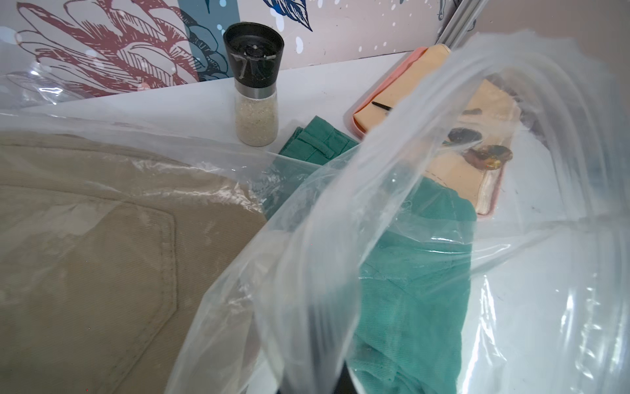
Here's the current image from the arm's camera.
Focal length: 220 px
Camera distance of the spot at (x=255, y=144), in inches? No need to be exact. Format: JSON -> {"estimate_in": 13}
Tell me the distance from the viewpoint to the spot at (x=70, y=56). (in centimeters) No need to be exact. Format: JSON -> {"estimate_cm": 30}
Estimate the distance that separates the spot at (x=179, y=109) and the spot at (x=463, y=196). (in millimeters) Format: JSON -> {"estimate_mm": 462}
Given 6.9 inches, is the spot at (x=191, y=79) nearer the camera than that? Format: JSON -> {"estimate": false}
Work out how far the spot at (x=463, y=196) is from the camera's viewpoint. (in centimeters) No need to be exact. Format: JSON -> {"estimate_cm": 36}
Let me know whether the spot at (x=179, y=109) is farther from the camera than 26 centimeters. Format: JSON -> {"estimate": true}
